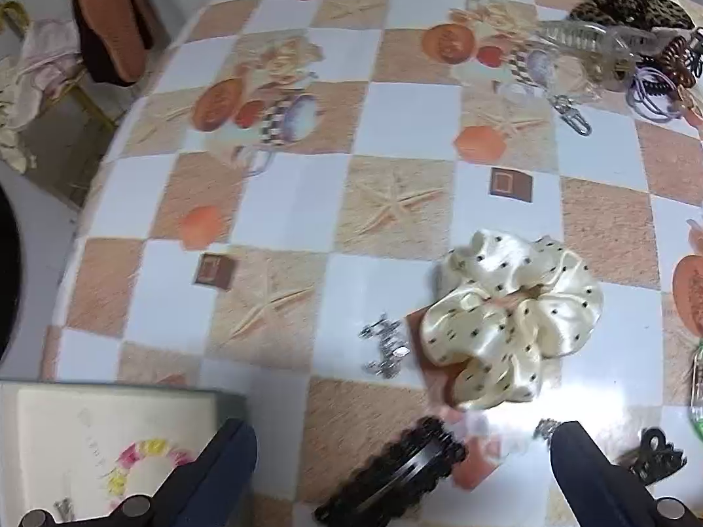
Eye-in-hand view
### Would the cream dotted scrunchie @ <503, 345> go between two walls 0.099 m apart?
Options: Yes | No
Yes

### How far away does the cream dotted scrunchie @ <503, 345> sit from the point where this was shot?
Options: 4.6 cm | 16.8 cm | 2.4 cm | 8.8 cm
16.8 cm

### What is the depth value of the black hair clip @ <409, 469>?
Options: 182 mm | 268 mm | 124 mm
182 mm

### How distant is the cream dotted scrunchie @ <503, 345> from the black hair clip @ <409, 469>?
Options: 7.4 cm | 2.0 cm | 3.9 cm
7.4 cm

